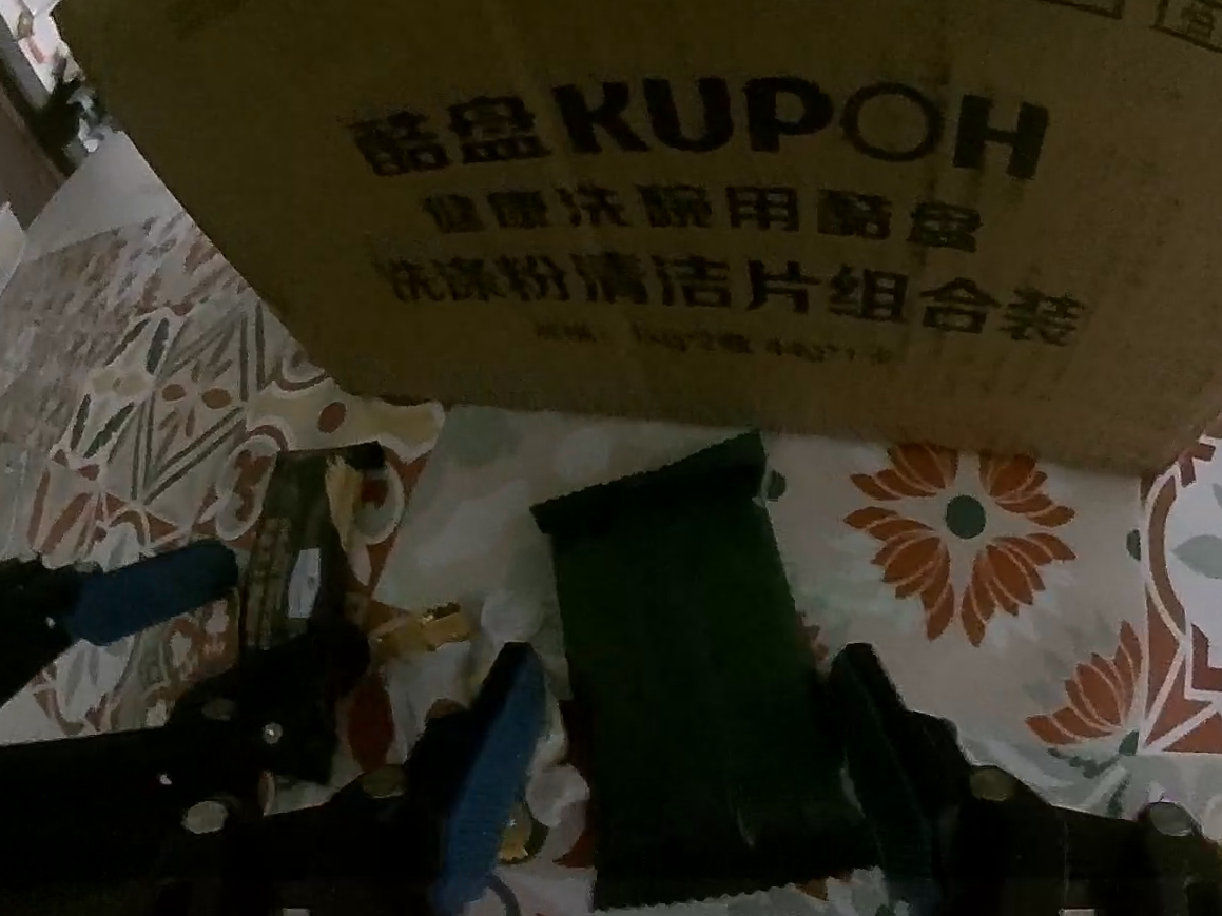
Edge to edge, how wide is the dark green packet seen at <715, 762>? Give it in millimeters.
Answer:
approximately 47 millimeters
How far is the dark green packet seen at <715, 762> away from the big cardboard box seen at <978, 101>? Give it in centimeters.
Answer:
approximately 11.5 centimeters
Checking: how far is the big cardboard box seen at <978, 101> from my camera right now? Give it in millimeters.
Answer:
approximately 63 millimeters
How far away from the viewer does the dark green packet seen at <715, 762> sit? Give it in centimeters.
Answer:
approximately 11.4 centimeters
